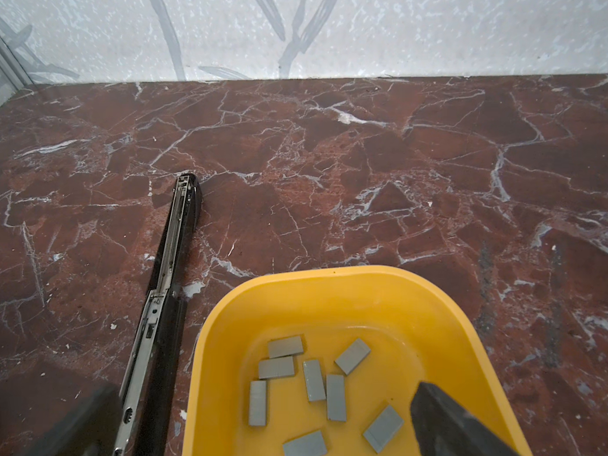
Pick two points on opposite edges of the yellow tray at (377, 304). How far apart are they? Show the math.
Physical size: about 16.4 cm
Opposite edges: (192, 377), (496, 377)
Apparent size = 496 - 192 = 304 px
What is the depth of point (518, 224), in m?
0.278
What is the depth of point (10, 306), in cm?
30.5
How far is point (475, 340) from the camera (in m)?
0.165
